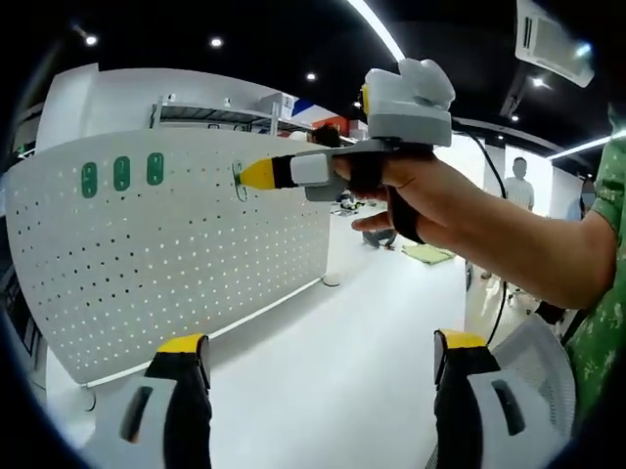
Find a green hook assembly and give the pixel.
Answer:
(238, 181)

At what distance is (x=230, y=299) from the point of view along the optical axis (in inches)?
14.25

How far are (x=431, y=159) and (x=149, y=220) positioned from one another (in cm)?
33.0

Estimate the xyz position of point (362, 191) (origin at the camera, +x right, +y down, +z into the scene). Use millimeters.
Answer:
(35, -38, 158)

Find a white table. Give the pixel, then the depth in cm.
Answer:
[322,391], 25.7 cm

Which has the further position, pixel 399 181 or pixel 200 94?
pixel 200 94

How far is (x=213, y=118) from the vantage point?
2.077 meters

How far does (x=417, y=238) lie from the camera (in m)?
0.170

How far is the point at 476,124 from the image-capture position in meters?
3.236

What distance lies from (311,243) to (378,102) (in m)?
0.433

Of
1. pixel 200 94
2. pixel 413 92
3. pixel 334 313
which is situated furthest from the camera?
pixel 200 94

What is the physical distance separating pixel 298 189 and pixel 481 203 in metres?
0.374

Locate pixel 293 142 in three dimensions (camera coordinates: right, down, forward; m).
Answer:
(-0.050, -0.202, 0.393)

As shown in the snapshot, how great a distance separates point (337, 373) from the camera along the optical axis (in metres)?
0.292

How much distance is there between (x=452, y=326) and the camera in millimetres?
391

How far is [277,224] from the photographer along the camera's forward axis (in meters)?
0.417

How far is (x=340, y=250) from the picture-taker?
845mm

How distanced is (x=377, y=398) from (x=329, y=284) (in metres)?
0.361

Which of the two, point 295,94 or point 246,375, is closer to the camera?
point 246,375
